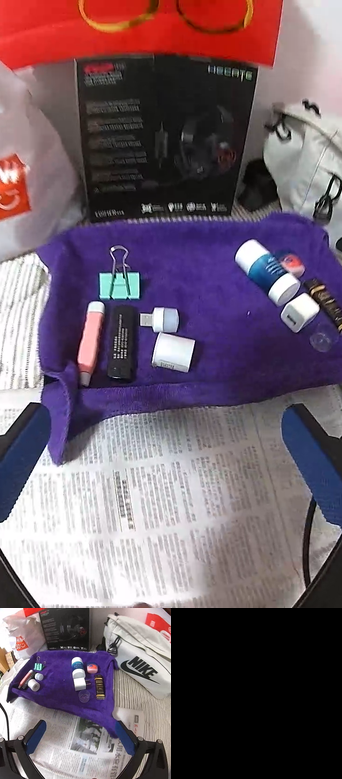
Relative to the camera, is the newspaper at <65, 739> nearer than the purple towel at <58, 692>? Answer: Yes.
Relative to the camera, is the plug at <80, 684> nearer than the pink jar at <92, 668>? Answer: Yes.
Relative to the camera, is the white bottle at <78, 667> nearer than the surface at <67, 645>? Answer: Yes.
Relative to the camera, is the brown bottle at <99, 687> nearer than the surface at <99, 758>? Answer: No.
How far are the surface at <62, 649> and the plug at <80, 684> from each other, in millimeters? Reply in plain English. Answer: About 254 millimeters.
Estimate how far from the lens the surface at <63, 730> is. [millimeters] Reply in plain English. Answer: I'd say 169 millimeters.
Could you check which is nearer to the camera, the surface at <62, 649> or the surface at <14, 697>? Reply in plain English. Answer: The surface at <14, 697>.
